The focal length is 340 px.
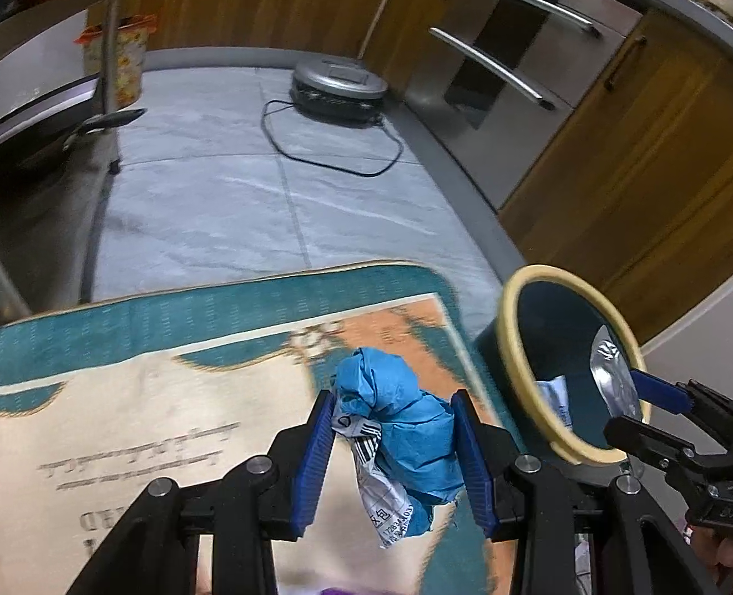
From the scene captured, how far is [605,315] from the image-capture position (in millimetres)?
395

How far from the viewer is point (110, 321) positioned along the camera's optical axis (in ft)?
0.705

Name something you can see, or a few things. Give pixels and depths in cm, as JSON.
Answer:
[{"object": "crumpled blue paper wad", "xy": [400, 415], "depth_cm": 10.2}, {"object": "foil pack", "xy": [611, 375], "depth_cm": 15.4}, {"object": "robot vacuum", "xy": [339, 87], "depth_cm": 92.9}, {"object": "bin", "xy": [551, 342], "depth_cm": 46.1}]

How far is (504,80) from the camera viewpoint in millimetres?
646

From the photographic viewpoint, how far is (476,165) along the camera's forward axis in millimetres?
785

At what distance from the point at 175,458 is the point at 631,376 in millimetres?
311

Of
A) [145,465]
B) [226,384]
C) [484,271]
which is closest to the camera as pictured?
[145,465]

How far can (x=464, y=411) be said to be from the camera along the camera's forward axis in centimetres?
10.0

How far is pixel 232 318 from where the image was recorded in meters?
0.255

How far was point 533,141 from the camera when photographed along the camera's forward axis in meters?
0.616

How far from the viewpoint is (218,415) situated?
0.212 m

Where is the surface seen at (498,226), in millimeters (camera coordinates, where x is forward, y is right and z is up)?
(749, 307, 170)

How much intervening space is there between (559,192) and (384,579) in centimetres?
68.7

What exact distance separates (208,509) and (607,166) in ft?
2.268

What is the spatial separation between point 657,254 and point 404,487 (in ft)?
1.897

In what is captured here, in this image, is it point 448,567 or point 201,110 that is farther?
point 201,110

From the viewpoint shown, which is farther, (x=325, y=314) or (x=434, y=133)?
(x=434, y=133)

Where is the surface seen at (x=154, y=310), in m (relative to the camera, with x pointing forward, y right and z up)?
(0.235, -0.169, -0.008)
